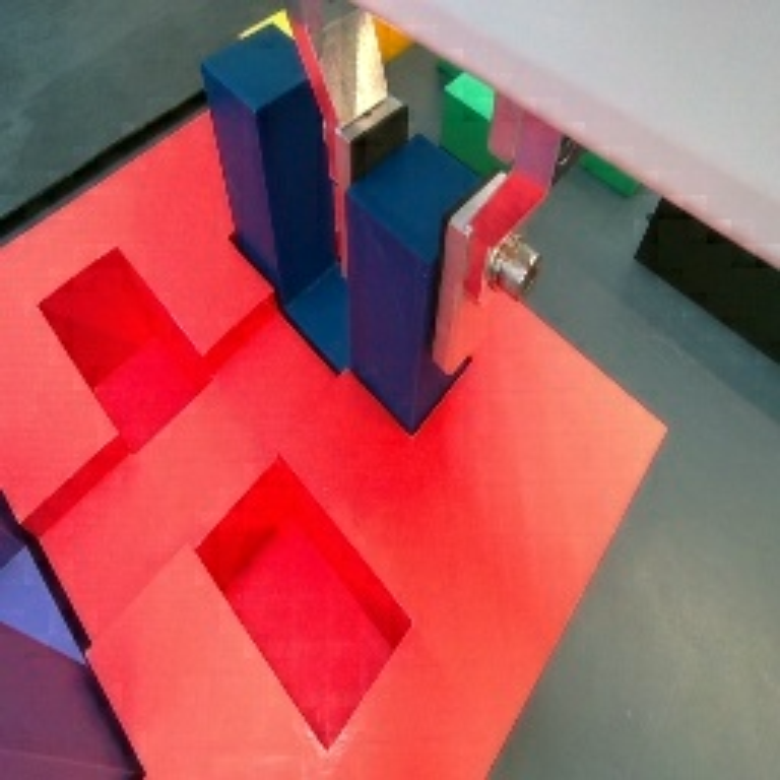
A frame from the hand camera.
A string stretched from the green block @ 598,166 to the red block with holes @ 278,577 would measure 269 millimeters.
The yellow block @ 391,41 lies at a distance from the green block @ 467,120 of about 105 millimeters.
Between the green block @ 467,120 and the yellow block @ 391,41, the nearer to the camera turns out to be the green block.
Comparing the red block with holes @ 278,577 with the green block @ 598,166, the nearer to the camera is the red block with holes.
